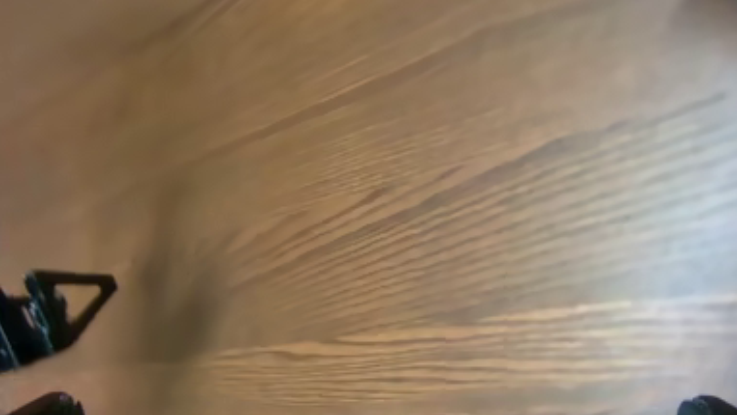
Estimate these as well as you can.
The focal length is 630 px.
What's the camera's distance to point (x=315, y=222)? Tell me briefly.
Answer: Estimated at 22.9 in.
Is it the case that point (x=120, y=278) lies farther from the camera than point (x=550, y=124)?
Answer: yes
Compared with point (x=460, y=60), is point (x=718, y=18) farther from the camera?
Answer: no
